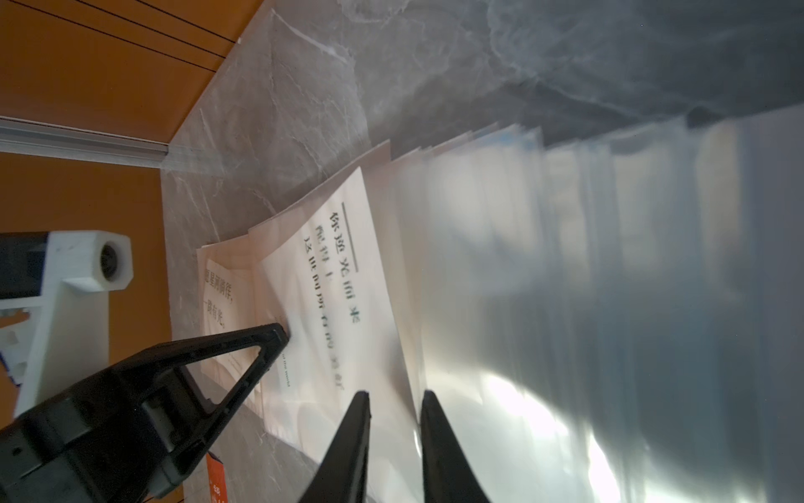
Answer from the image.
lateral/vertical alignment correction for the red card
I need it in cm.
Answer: left 25.1 centimetres, down 33.8 centimetres
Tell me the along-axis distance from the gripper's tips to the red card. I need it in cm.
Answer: 15.8 centimetres
